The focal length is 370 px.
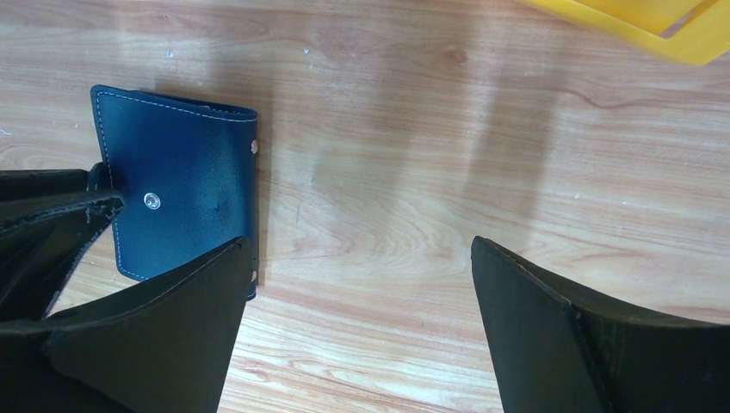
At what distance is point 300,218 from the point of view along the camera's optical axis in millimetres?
192

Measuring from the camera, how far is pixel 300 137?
6.91 inches

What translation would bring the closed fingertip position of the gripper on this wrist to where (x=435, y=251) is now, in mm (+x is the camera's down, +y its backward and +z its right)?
(5, -33, 42)

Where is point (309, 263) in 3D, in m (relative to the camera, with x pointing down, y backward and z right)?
(0.032, -0.201, -0.028)

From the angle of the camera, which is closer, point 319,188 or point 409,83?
point 409,83

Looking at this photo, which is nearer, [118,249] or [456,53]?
[456,53]

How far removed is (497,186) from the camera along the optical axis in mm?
164

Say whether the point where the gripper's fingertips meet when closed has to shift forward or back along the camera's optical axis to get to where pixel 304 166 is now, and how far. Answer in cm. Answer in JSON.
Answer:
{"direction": "forward", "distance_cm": 3.1}

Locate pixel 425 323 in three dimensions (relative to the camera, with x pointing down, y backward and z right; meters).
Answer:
(0.064, -0.199, 0.035)

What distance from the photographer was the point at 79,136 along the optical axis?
0.204 m

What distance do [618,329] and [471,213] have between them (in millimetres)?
110

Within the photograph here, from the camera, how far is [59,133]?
8.11 inches

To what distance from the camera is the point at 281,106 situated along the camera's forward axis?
0.564 ft

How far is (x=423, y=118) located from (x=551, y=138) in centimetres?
5.3

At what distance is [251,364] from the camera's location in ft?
0.786

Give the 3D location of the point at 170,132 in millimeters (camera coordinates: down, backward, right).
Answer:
(-33, -167, -87)

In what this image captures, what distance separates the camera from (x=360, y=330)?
0.210 meters

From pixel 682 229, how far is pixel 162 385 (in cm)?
19.6

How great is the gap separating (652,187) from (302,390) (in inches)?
8.69

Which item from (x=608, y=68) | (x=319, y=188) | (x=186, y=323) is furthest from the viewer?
(x=319, y=188)

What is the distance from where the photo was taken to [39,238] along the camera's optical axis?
5.79 inches

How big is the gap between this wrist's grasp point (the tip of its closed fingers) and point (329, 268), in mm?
54

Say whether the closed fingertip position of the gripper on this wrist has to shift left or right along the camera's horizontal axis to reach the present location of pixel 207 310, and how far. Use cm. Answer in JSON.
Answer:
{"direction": "left", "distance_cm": 3.9}

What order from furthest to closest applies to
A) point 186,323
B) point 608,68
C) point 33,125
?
point 33,125
point 608,68
point 186,323

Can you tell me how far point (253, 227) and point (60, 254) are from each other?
8.2 cm

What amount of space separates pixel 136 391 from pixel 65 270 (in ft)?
0.390
